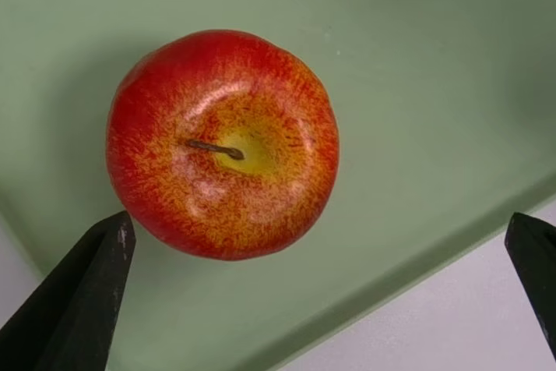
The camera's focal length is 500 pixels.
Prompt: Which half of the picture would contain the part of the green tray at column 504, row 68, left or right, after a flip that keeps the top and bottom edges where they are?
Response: left

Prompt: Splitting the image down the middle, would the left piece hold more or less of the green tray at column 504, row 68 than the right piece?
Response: less

